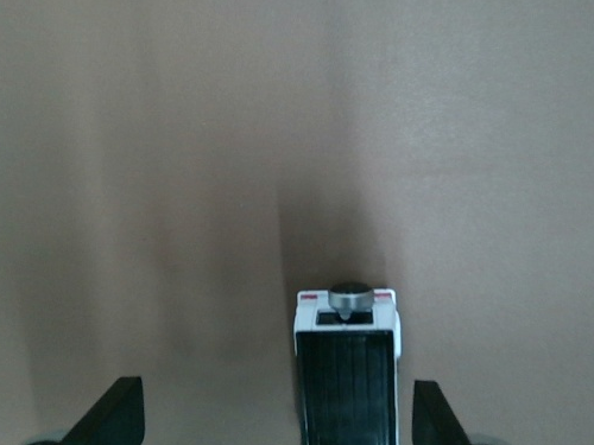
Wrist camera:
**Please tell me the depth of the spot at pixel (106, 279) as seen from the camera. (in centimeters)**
26.0

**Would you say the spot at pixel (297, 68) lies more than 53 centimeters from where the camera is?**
no

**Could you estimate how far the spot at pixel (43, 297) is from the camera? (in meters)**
0.266

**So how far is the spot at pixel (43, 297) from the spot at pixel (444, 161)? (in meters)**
0.234

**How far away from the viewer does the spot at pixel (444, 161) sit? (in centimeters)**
22.9

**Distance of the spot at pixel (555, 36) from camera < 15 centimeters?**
no

